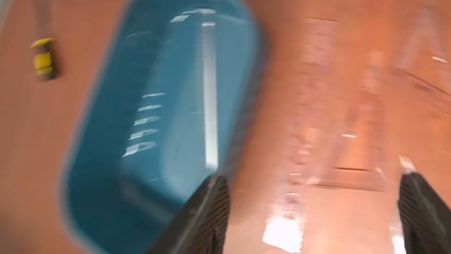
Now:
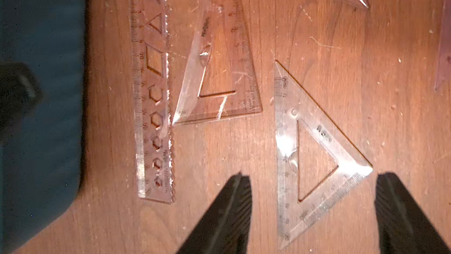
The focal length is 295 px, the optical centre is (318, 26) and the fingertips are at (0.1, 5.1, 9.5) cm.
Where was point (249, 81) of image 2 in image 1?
[379, 165]
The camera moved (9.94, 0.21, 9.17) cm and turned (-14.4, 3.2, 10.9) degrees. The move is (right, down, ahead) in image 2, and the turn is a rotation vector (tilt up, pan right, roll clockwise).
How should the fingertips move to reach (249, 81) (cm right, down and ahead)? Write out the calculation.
Match in image 1: (379, 165)
Lens distortion: small
Without the rotation = (379, 165) rotated by (14.4, -3.2, -10.9) degrees = (374, 71)
Parallax in x = 374 - 249 = 125 px
Pixels from centre = 374 - 318 = 56 px
Depth = (focal length * move right - pixels from centre * move ahead) / parallax = (295 * 9.94 - 56 * 9.17) / 125 = (2932.3 - 513.52) / 125 = 2418.78 / 125 = 19.4 cm
Right of the camera ≈ -4.5 cm
Down from the camera ≈ 3.4 cm
Offset = (right, down, depth) - fingertips = (-4.5, 3.4, 19.4) - (0.1, 5.1, 9.5) = (-4.6, -1.7, 9.9) cm
Would the fingertips close on that exact spot? no
